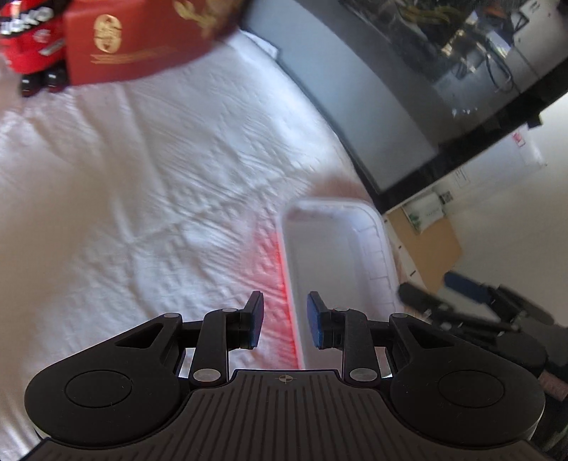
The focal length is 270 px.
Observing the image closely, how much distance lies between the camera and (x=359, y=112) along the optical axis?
25.3cm

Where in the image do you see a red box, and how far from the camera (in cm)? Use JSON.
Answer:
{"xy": [142, 46], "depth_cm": 20.3}

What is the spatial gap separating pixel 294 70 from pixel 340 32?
82 millimetres

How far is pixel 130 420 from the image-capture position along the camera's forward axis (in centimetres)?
3.9

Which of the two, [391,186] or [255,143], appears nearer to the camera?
[391,186]

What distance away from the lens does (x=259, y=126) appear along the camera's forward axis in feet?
1.030

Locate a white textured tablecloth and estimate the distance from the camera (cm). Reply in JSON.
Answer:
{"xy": [142, 213], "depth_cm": 21.6}

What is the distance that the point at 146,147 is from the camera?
0.242m

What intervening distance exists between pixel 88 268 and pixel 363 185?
287 mm

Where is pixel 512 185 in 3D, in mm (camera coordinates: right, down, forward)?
(348, -80, 294)

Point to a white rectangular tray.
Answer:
(334, 255)

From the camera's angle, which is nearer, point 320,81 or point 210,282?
point 210,282

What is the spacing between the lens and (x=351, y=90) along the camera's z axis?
247mm

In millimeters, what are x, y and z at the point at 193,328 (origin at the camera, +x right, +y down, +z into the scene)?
(-34, 33, 87)

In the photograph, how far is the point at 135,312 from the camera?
18.3 cm

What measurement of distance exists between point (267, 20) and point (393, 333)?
0.383 meters

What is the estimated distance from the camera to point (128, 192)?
0.216 meters

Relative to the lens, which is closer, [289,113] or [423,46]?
[423,46]

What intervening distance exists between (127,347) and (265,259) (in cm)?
19.1

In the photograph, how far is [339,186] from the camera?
0.986 feet
